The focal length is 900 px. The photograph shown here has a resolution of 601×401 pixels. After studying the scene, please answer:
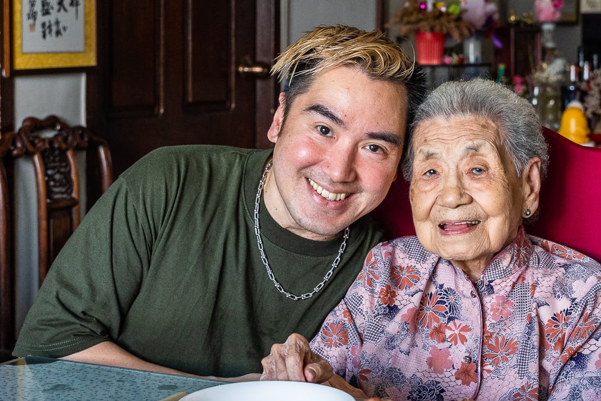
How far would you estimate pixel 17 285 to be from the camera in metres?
2.86

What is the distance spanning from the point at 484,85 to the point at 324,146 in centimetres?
32

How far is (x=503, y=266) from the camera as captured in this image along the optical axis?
1.60 meters

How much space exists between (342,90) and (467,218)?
32 cm

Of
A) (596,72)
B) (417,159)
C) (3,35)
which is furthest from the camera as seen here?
(596,72)

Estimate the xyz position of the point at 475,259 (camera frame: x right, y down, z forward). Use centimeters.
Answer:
(32, 11, 162)

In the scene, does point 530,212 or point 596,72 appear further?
point 596,72

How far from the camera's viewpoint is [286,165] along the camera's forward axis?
1.67 meters

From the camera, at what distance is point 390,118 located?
1627mm

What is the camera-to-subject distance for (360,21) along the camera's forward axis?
4211 millimetres

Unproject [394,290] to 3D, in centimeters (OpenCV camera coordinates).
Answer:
(17, 17, 166)

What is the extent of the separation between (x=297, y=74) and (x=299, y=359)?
22.9 inches

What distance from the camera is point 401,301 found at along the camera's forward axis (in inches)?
64.9

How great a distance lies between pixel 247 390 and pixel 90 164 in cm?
200

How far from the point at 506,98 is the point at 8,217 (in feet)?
5.58

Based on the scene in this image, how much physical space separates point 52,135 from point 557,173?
1746mm

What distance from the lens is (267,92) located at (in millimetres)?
3824

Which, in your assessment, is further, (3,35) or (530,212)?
(3,35)

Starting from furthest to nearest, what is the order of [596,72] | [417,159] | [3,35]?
[596,72], [3,35], [417,159]

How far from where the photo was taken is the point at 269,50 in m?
3.81

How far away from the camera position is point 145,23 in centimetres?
330

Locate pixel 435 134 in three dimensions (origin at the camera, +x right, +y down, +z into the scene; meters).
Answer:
(0.25, -0.12, 1.62)

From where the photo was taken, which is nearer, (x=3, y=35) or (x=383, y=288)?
(x=383, y=288)
